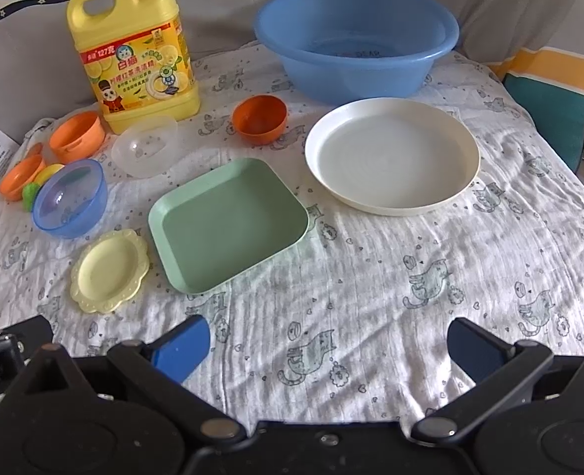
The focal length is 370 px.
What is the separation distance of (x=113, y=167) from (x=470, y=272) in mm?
447

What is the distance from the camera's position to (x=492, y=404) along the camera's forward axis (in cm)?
5.8

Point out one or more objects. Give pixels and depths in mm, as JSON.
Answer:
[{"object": "cat-print cloth", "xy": [363, 290], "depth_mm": 295}, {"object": "large blue basin", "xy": [356, 39], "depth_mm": 550}]

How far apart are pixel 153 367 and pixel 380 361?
0.214 metres

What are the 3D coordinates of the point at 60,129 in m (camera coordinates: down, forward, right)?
(-0.170, 0.496, -0.380)

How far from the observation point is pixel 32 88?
55.9cm

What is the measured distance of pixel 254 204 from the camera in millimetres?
375

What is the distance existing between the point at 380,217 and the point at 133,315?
0.248 meters

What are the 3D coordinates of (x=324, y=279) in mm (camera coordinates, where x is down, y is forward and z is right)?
(36, 308, 27)

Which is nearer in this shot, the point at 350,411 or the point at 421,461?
the point at 421,461

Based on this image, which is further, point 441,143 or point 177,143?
point 177,143

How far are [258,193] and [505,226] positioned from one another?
25.2 centimetres

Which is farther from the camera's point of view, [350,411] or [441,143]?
[441,143]

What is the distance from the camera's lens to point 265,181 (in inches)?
15.34

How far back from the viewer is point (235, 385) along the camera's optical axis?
26.4 centimetres

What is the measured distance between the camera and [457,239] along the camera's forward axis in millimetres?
311

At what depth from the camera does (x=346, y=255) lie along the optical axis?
1.055 feet

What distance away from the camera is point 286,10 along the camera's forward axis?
1.592 feet
